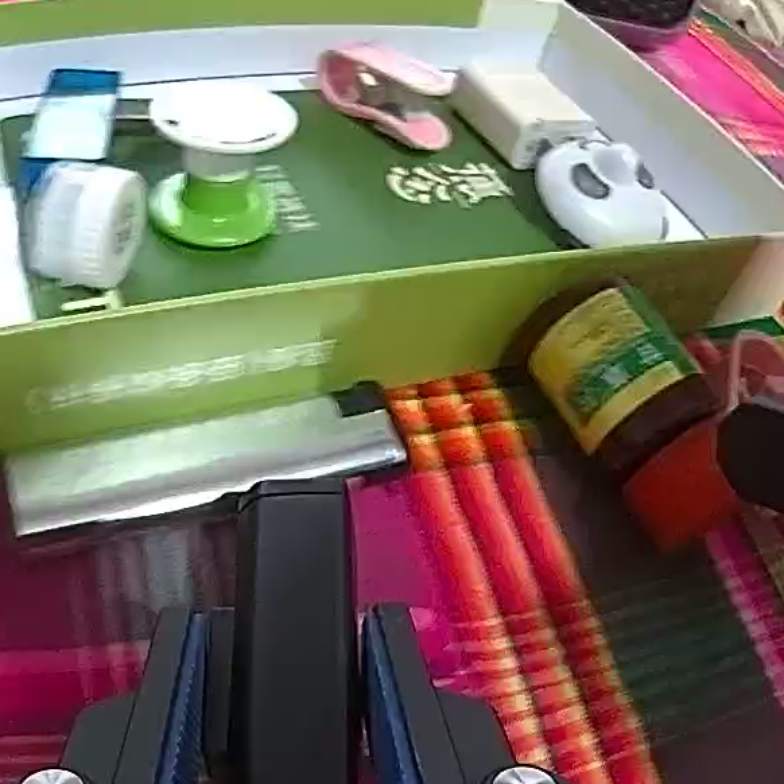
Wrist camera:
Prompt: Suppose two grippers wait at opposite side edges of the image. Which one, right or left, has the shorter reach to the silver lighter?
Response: Left.

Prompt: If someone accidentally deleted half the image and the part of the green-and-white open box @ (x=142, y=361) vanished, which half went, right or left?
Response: Left.

